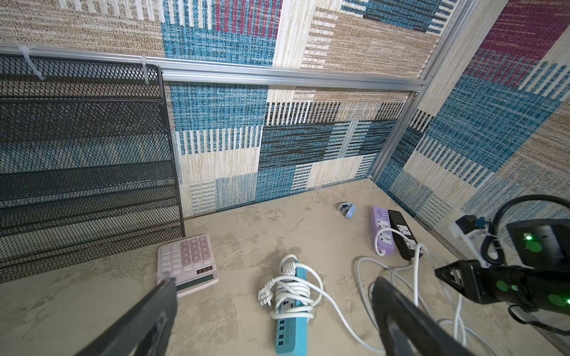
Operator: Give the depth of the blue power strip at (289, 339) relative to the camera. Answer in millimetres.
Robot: 359
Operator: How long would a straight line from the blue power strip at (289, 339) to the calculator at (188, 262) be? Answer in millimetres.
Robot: 263
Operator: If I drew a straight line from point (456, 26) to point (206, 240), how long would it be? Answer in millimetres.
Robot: 909
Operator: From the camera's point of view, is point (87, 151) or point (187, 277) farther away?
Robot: point (187, 277)
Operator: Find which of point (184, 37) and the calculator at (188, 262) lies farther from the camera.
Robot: calculator at (188, 262)
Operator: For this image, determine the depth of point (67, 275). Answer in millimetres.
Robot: 413
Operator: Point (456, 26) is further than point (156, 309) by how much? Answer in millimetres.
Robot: 502
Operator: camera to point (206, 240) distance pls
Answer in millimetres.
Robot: 517
